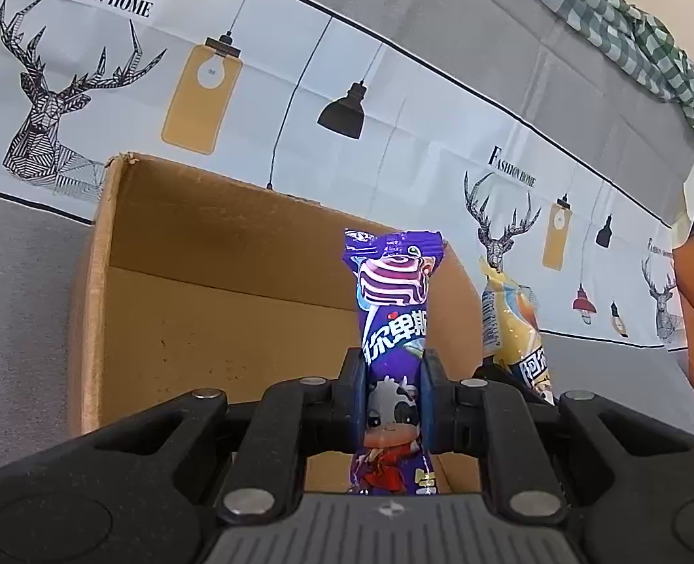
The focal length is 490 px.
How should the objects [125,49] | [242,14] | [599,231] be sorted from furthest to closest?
[599,231] → [242,14] → [125,49]

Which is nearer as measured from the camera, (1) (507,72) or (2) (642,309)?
(1) (507,72)

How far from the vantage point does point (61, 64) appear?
383 millimetres

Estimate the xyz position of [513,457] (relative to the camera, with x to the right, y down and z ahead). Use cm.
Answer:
(2.6, 2.9, 7.1)

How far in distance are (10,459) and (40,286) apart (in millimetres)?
133

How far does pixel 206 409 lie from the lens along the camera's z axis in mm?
89

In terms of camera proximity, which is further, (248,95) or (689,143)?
(689,143)

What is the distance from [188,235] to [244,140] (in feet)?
0.72

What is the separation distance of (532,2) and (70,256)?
0.66m

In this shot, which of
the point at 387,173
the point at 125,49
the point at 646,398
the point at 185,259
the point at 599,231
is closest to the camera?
the point at 185,259

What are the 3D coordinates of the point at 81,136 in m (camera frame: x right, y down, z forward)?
(-0.265, -0.136, 0.413)

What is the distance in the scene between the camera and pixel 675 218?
42.32 inches

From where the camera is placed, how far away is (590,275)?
86.1 cm

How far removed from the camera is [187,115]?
1.553 feet

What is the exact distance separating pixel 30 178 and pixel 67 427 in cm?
22.5

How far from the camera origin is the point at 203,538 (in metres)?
0.06

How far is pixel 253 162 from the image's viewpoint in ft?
1.70

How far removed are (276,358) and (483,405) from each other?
287mm

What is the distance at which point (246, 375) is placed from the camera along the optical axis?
34.2 centimetres

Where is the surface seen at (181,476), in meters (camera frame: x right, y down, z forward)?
(-0.027, 0.031, 0.070)

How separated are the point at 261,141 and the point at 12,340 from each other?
0.34 meters

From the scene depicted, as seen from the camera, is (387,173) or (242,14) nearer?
(242,14)

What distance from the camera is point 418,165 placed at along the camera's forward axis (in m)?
0.62
